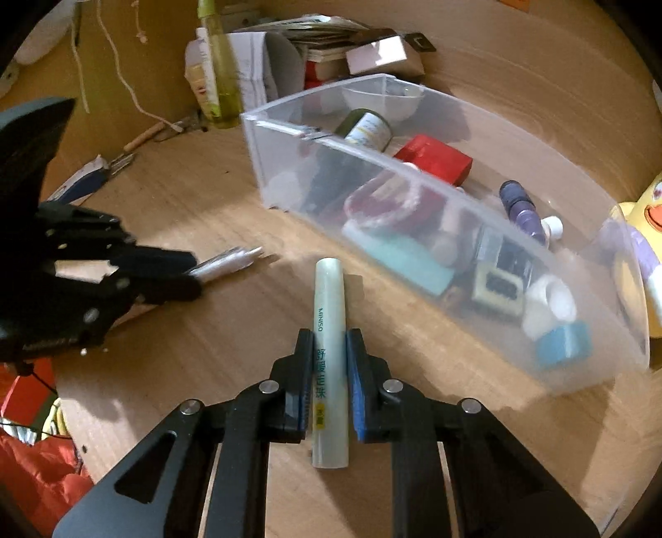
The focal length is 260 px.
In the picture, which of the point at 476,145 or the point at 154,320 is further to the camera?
the point at 476,145

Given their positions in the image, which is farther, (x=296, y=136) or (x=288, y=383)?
(x=296, y=136)

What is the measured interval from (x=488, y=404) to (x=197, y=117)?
1.599 feet

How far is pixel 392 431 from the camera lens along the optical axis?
6.4 cm

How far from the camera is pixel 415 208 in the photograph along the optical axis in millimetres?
98

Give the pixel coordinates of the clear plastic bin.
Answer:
(286, 174)

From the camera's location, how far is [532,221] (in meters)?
0.128

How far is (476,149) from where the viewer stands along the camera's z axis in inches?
7.11

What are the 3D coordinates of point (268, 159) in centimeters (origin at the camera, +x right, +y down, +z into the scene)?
(-3.6, -7.2, 14.4)

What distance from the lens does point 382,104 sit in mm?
212

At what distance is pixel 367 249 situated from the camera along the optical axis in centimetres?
14.9

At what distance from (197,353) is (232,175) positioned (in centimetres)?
16.9

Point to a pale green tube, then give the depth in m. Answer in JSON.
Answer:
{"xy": [329, 331], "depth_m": 0.117}

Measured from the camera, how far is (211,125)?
0.999 feet

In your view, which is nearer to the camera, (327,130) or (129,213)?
(327,130)

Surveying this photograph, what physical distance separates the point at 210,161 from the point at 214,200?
0.080 metres

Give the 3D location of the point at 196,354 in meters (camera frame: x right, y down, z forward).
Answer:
(-0.073, 0.045, 0.125)

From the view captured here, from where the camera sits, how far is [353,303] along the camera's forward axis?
5.59 inches

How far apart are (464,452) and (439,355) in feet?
0.250
